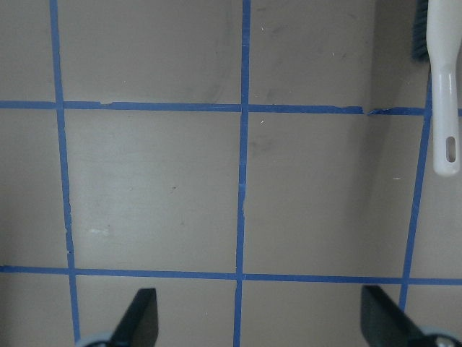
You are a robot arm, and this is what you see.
Relative to my fingers, the white brush handle at pixel (445, 12) is on my right.
Along where the gripper points, the separation between its tips and the white brush handle at pixel (445, 12) is 21.7 cm.
